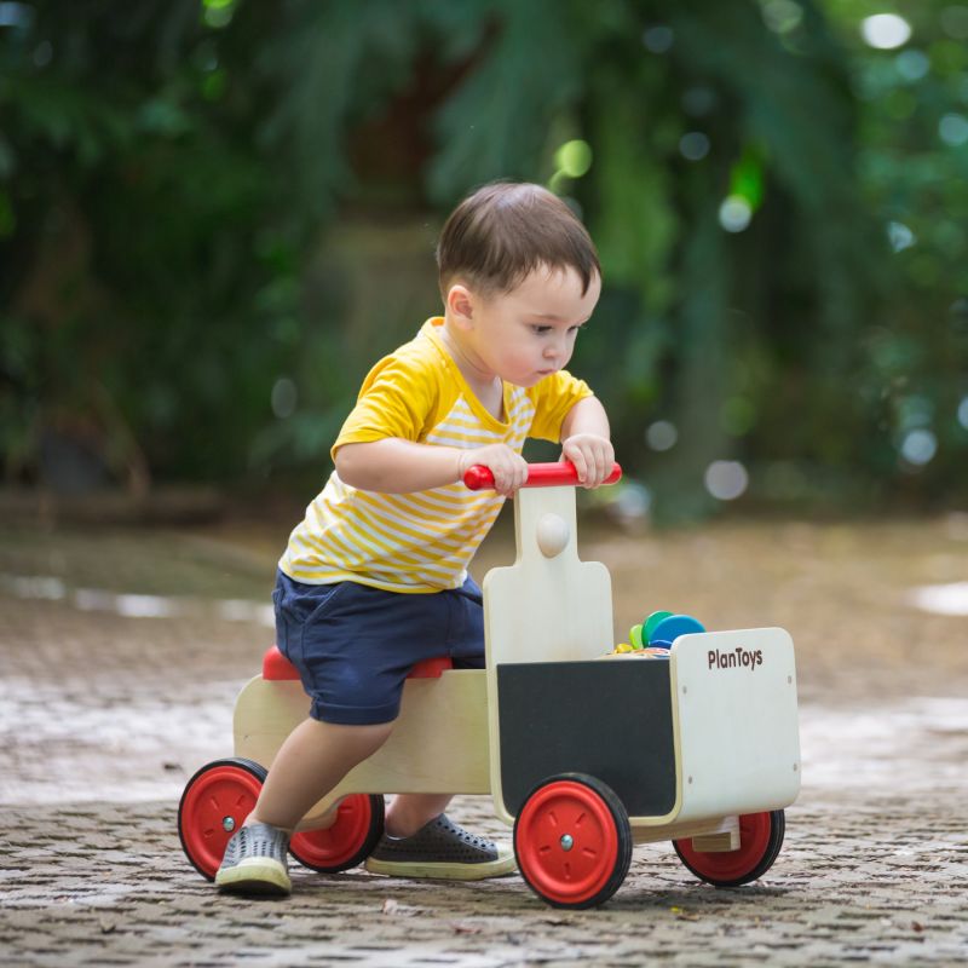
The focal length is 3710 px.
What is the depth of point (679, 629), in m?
5.52
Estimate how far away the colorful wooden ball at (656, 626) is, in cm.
552.7
